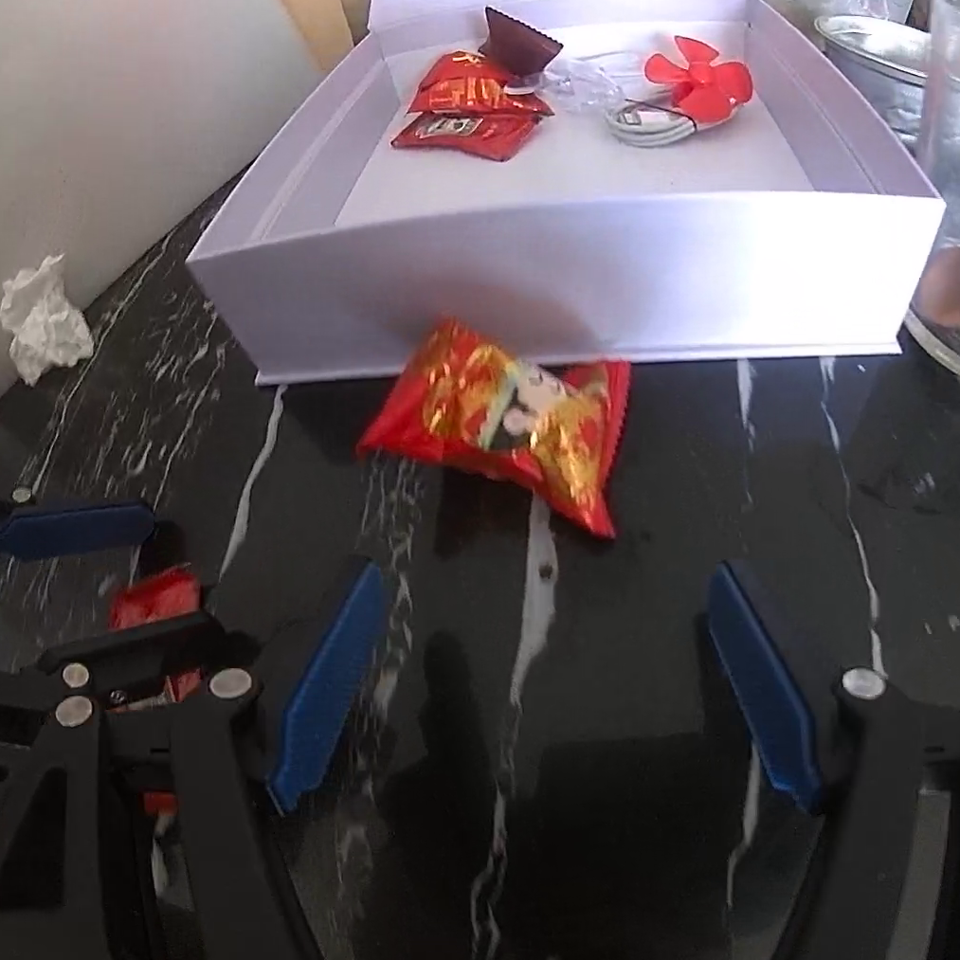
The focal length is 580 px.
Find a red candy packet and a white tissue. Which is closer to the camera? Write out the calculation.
Red candy packet: pixel (465, 407), depth ≈ 13.9 cm
White tissue: pixel (50, 334), depth ≈ 21.9 cm
Depths: 13.9 < 21.9
Answer: red candy packet
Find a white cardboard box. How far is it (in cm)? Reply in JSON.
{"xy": [776, 231], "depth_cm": 13.7}
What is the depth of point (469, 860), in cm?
10.3
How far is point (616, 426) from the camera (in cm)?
15.8
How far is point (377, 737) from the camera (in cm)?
12.3
